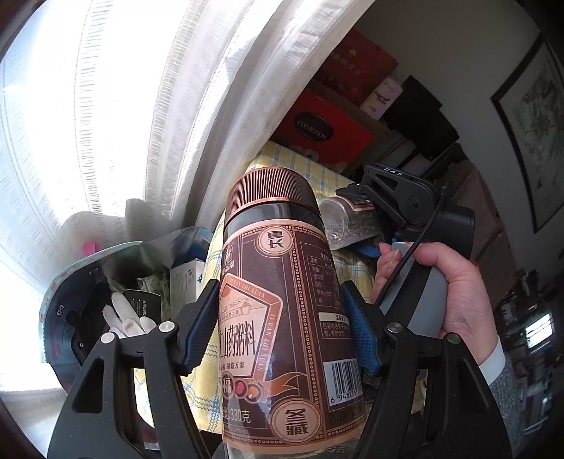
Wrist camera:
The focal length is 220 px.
distance from camera to the spot at column 436, row 203?
Answer:
0.145 meters
distance from camera to the spot at column 103, row 251?
Answer:
0.242 meters
distance from camera to the spot at column 418, row 102?
Answer:
0.573 meters
distance from camera to the spot at column 294, row 326?
Answer:
0.073 meters
distance from camera to the spot at column 312, row 347?
Answer:
0.068 meters
distance from camera to the spot at column 430, row 215?
Answer:
0.151 meters
